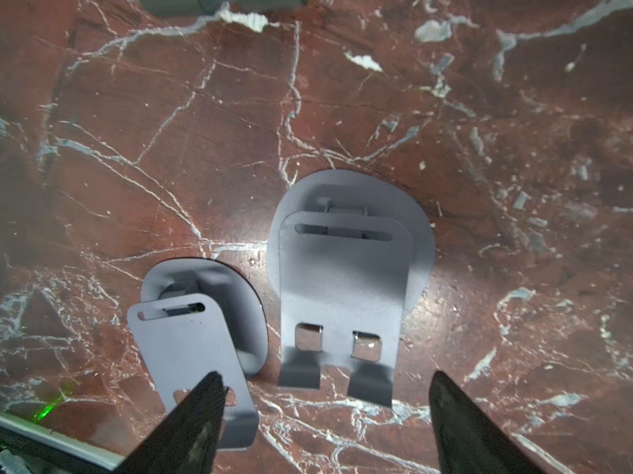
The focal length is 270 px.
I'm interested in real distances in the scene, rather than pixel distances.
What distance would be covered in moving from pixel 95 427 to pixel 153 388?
8.2 centimetres

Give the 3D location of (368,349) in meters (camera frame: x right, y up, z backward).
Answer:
(0.026, -0.052, -0.132)

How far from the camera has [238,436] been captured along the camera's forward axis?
15.3 cm

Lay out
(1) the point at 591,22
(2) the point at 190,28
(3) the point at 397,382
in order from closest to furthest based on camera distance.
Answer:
(1) the point at 591,22, (2) the point at 190,28, (3) the point at 397,382

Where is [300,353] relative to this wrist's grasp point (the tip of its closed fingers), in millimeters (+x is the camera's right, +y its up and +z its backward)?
(-12, -7, -44)

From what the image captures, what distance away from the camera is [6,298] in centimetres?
19.9

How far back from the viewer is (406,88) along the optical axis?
0.359 ft

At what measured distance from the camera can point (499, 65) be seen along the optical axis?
10.1cm

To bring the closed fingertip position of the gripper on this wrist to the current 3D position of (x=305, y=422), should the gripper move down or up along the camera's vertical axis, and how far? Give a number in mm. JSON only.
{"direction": "down", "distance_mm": 65}

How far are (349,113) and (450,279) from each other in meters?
0.088

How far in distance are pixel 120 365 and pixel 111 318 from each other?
0.123 ft

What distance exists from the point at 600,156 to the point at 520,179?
0.094 feet

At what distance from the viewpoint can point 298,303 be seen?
13.1cm

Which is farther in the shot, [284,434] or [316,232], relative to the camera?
[284,434]

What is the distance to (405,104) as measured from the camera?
111 millimetres

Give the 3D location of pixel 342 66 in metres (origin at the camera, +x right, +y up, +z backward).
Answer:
(0.011, 0.067, -0.112)

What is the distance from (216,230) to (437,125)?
119 mm

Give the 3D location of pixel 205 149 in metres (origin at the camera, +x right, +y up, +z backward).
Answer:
(-0.055, 0.041, -0.135)

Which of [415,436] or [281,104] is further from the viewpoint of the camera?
[415,436]

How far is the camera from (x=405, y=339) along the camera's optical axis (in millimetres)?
144

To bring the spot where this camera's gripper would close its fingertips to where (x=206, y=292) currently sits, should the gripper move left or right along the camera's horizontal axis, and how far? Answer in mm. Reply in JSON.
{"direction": "left", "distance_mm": 68}

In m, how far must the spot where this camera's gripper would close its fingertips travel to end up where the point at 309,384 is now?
0.045

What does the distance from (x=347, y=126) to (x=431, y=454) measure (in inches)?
7.40

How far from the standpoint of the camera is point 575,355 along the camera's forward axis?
0.128m

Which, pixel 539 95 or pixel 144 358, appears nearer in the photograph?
pixel 539 95

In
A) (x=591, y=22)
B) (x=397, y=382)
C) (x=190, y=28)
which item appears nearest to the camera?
(x=591, y=22)

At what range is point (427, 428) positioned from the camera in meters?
0.160
